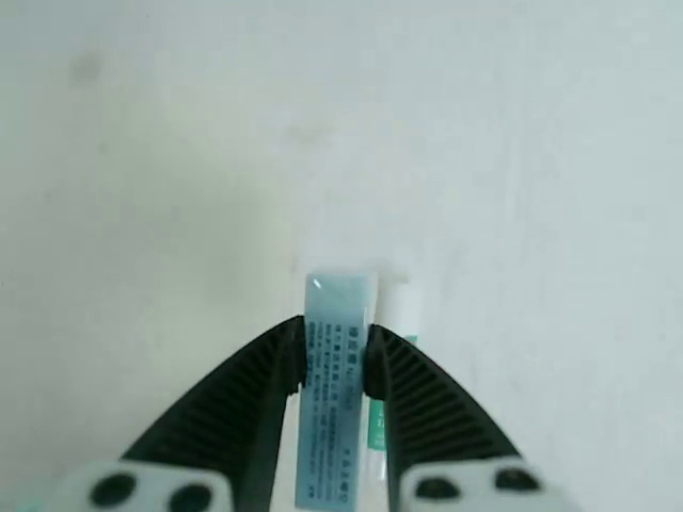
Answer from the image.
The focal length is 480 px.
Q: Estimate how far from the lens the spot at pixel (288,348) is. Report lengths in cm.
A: Approximately 12 centimeters.
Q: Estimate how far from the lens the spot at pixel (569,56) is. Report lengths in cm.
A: Approximately 21 centimeters.
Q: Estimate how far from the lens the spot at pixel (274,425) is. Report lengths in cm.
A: Approximately 10 centimeters.
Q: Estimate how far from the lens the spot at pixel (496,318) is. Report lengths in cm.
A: Approximately 21 centimeters.
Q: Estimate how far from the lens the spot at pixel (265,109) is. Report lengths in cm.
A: Approximately 21 centimeters.
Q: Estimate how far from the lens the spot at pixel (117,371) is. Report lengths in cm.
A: Approximately 21 centimeters.
